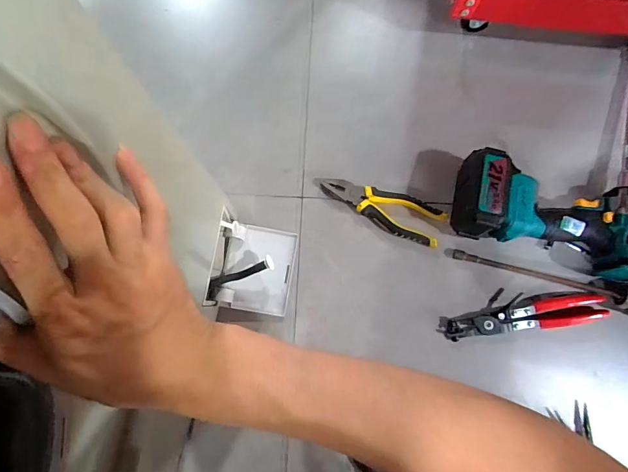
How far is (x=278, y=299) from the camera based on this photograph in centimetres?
54.7

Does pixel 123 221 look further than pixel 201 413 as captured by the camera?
No

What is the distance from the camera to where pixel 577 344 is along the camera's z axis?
0.50 meters

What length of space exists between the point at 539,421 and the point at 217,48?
64.0 centimetres

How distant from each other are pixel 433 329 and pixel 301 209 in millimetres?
249

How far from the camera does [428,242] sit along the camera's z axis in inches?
21.50

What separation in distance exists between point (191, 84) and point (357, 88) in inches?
10.51

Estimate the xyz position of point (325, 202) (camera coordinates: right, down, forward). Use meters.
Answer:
(0.018, -0.049, 0.575)

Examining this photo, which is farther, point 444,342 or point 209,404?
point 444,342

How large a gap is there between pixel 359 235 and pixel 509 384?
0.904ft

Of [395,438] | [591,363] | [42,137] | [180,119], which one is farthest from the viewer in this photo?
[180,119]

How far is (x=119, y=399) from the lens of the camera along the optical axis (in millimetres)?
207

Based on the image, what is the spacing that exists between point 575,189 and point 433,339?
301 millimetres

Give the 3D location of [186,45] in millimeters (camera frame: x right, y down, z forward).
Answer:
(-206, -307, 627)

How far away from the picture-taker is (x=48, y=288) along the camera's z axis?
7.04 inches

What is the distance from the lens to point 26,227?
0.548 feet

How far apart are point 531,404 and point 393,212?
1.013ft

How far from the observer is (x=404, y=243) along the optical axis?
0.55m

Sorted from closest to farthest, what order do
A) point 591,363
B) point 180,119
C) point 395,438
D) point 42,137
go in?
point 42,137 < point 395,438 < point 591,363 < point 180,119

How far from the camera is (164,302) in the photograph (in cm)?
22.1

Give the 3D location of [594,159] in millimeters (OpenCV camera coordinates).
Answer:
(381, -103, 541)

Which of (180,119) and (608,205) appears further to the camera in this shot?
(180,119)

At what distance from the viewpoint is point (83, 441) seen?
27.4 cm
